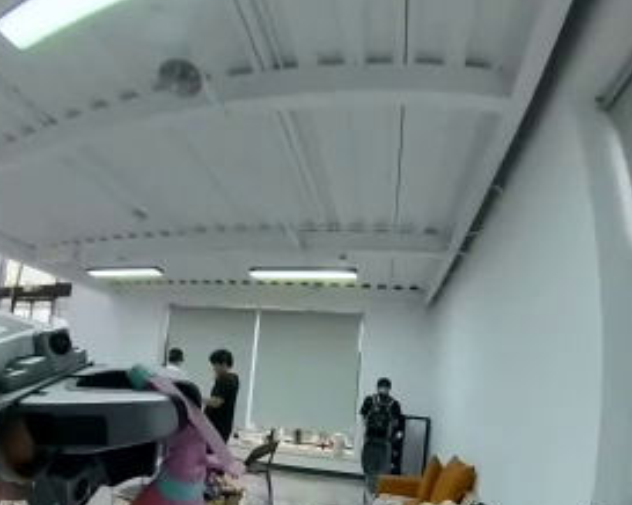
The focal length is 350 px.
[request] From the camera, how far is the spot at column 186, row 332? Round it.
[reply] approximately 460 cm
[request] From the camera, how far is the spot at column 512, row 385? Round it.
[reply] approximately 159 cm
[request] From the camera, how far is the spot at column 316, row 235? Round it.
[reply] approximately 343 cm
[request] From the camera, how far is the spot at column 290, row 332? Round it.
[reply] approximately 446 cm
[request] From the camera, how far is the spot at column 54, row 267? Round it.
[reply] approximately 427 cm
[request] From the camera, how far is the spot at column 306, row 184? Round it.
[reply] approximately 273 cm
